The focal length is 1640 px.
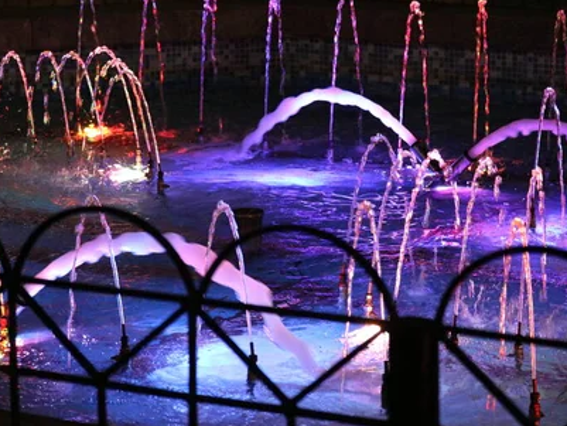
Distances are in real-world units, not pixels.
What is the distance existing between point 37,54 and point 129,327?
7520 millimetres

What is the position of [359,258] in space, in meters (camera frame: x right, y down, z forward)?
(0.19, 0.11, 4.14)

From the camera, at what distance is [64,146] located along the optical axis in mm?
12241

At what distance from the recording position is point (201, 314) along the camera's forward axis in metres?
4.30

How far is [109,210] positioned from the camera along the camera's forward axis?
4.41 m

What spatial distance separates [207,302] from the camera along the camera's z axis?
4354 millimetres

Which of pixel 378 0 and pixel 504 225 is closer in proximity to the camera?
pixel 504 225

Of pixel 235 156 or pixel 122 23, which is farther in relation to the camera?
pixel 122 23

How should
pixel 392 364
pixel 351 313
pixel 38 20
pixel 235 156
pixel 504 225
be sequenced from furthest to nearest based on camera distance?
pixel 38 20, pixel 235 156, pixel 504 225, pixel 351 313, pixel 392 364

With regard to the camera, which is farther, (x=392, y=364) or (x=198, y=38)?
(x=198, y=38)

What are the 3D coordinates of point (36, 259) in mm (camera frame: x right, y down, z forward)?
(-1315, 248, 8747)

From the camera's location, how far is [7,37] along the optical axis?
14426 millimetres

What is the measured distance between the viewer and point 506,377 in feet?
22.2

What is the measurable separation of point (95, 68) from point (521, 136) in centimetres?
438

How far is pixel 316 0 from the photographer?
1570 centimetres

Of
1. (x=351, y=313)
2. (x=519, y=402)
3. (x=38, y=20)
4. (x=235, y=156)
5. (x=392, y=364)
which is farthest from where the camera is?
(x=38, y=20)

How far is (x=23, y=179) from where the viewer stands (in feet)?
35.9

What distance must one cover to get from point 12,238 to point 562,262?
3054 millimetres

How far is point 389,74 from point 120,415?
8.94 m

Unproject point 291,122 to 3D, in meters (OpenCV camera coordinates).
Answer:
(0.07, -0.72, 13.07)

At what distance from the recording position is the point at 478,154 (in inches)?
418

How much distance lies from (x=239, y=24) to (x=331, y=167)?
168 inches

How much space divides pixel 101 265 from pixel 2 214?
4.75 ft
